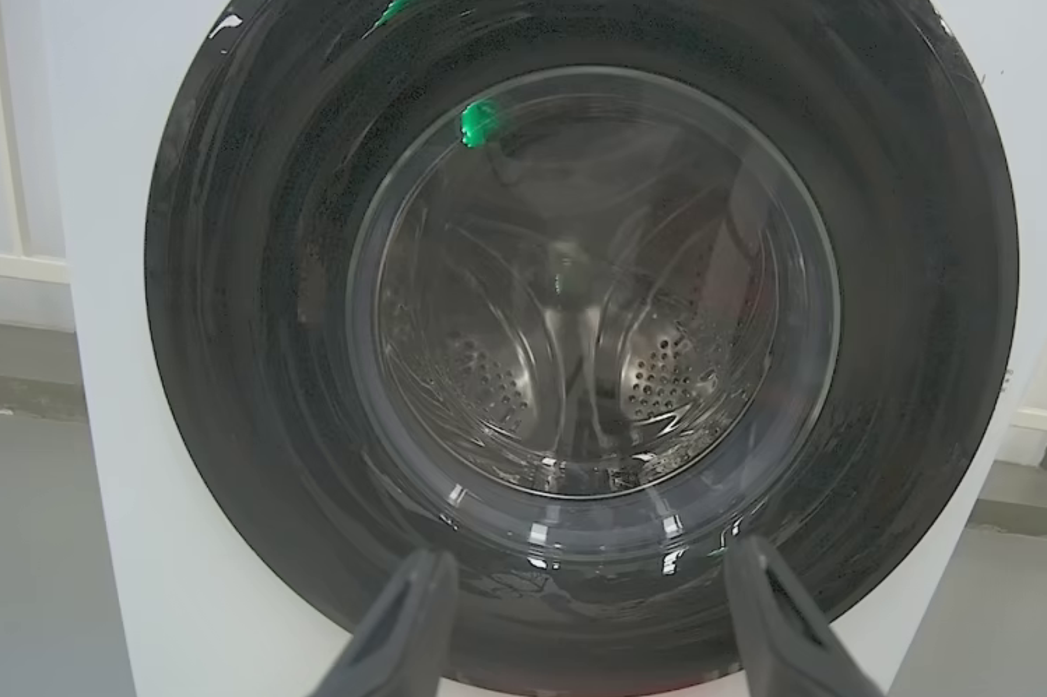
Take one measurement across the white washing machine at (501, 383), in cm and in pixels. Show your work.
Real size: about 56.0 cm
Opposite edges: (85, 383), (1023, 383)
Size in the image = 1023 - 85 = 938 px
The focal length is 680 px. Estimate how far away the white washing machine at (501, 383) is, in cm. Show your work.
Distance = focal length * real size / size in the image = 680 * 56.0 / 938 = 40.6 cm
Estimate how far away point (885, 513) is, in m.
0.411
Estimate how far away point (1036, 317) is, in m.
0.412
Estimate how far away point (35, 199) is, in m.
0.884
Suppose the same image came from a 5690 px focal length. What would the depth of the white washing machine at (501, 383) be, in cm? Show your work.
Distance = focal length * real size / size in the image = 5690 * 56.0 / 938 = 339.7 cm
